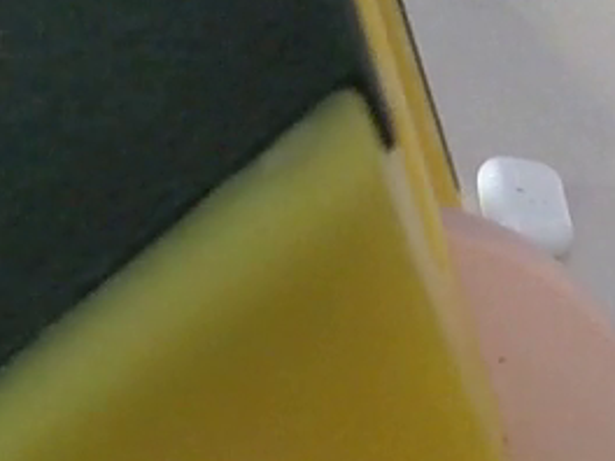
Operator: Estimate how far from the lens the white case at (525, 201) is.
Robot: 17.2 in.
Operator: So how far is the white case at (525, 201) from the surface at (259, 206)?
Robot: 16.0 in.
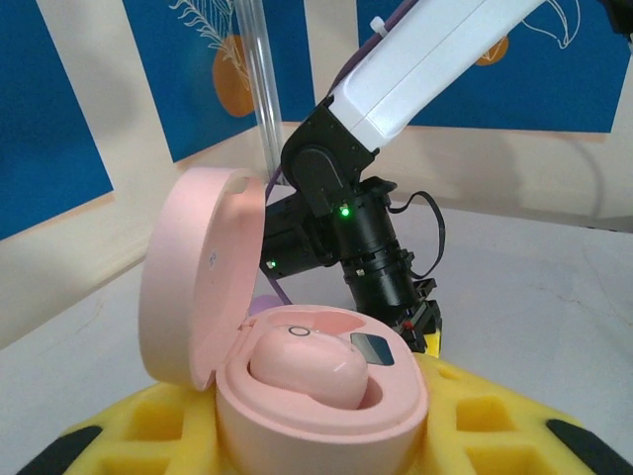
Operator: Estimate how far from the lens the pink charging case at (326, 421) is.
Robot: 2.2 in.
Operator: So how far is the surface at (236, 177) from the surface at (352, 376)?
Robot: 1.5 in.
